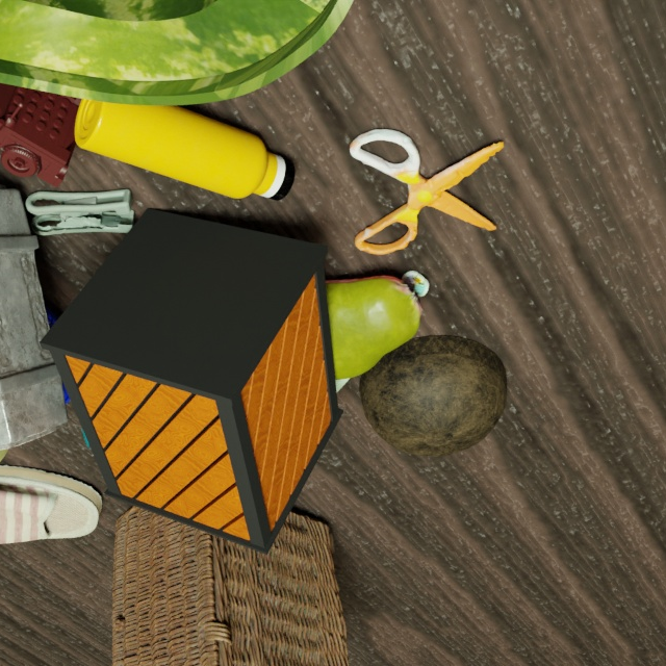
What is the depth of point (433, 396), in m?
0.76
